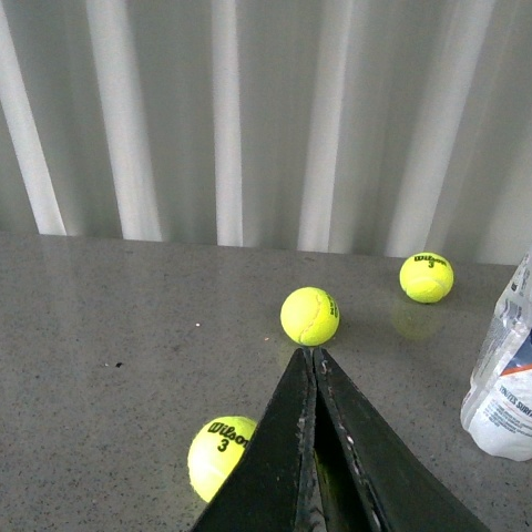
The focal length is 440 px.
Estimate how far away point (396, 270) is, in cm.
67.8
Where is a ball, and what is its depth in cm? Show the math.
Location: (217, 446)
Opposite edges: (193, 485), (238, 416)
Size in the image = √((238 − 193)² + (485 − 416)²) = 82 px
Actual size ≈ 5.8 cm
Distance from the camera = focal length × actual size / size in the image = 440 × 5.8 / 82 = 31.1 cm
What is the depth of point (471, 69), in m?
0.547
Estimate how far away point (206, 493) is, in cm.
32.0
